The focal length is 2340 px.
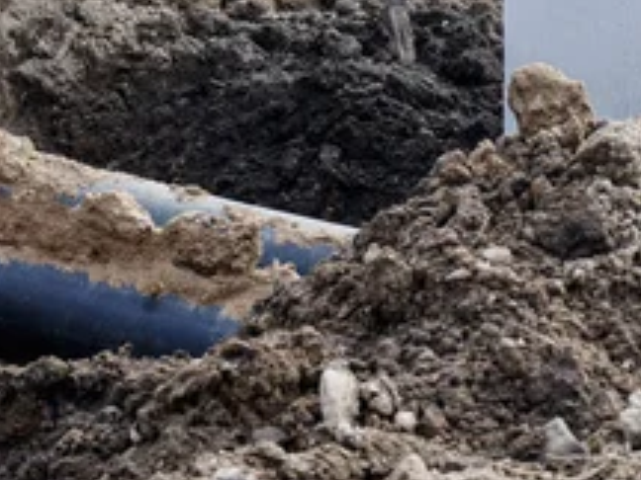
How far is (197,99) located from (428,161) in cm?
99

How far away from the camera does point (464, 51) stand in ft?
32.5

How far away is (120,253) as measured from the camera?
23.2 ft

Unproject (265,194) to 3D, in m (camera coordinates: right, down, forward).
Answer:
(-0.22, -0.18, 9.21)

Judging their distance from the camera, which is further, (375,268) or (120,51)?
(120,51)

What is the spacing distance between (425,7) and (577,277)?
5.54 metres

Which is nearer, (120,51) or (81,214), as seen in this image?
(81,214)

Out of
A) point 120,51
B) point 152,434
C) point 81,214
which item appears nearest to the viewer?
point 152,434

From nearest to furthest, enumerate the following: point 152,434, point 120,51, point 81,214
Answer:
point 152,434, point 81,214, point 120,51

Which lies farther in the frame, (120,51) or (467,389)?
(120,51)

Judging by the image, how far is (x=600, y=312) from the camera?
474cm

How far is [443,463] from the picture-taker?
13.3 feet

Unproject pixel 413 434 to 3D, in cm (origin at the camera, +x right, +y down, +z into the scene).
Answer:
(17, 35, 422)

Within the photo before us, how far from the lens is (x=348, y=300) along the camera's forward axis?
16.2 ft

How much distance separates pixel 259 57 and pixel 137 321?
299 cm

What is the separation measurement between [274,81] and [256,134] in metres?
0.27

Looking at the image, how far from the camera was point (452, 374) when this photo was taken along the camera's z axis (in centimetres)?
445

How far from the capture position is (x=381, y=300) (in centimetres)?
486

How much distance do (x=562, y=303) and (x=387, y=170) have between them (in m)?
4.50

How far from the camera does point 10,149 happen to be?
7.53 meters

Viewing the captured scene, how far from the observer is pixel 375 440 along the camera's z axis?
4.09 m

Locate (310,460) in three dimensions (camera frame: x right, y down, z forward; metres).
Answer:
(-0.02, 0.37, 3.94)

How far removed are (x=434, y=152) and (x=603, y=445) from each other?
519 cm
